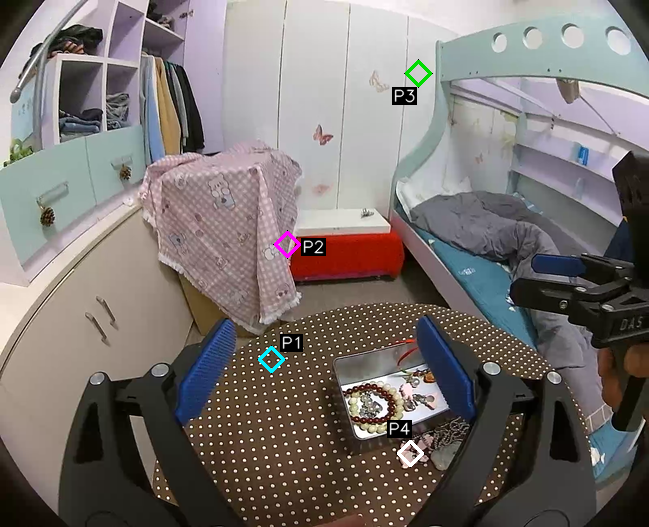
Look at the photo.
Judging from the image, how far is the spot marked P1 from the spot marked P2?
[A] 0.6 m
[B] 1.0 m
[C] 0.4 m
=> B
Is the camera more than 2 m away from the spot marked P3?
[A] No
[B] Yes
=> A
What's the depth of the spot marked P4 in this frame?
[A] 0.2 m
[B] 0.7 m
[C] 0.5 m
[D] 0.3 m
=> A
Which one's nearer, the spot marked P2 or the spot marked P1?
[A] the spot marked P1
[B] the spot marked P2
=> A
